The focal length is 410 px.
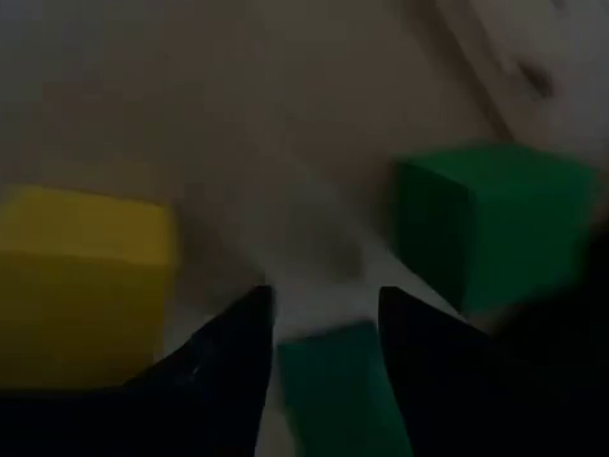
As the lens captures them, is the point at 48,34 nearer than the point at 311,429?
Yes

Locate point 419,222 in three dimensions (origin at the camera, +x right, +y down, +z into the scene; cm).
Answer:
(2.8, -0.1, 10.1)

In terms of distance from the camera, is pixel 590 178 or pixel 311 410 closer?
pixel 590 178

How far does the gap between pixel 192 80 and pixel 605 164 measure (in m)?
0.120

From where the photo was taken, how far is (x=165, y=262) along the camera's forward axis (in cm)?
7.2

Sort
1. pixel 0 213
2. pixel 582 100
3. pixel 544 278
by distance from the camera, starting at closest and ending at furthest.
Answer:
pixel 0 213 < pixel 544 278 < pixel 582 100

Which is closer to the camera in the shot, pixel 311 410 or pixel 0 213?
pixel 0 213

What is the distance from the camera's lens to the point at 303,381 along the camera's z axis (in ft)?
0.373

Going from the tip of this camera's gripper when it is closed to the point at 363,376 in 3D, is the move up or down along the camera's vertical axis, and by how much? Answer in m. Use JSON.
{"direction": "down", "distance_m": 0.022}

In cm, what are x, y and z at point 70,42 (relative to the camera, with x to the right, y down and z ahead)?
(-4.4, -3.5, 7.6)

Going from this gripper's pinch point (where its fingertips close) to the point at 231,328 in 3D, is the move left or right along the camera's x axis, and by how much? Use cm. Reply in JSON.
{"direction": "left", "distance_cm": 2.0}

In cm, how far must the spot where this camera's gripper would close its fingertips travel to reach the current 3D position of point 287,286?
1.2

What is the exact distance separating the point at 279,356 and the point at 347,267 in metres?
0.031

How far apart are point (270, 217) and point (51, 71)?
0.178 feet

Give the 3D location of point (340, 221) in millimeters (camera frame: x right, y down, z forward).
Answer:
(9, -2, 107)

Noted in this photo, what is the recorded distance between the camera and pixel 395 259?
0.116 metres

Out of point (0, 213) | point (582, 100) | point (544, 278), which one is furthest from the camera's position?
point (582, 100)

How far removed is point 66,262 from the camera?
6.5cm

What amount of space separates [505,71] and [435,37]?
22 mm

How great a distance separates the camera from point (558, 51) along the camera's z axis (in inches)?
4.18

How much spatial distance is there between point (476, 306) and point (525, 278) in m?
0.013

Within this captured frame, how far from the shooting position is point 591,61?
0.110 metres

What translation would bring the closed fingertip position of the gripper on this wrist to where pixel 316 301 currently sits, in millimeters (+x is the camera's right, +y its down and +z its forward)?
(-3, 1, 5)

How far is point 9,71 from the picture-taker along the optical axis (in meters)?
0.075

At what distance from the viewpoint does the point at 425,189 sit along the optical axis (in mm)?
97

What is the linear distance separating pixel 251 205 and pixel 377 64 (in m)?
0.043

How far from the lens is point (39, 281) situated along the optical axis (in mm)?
64
